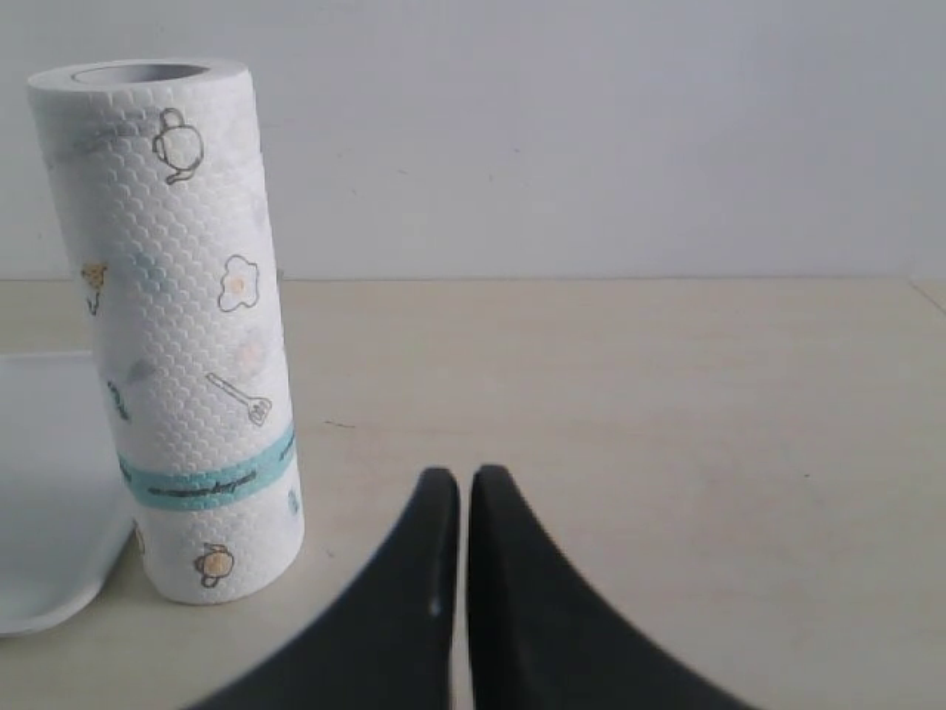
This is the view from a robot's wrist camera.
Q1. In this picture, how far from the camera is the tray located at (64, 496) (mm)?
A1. 437 millimetres or so.

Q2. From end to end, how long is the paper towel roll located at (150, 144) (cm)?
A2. I'd say 25.4 centimetres.

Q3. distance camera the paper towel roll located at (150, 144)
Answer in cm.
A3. I'd estimate 26.7 centimetres.

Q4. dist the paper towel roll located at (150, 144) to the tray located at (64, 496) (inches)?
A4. Straight line: 10.6 inches.

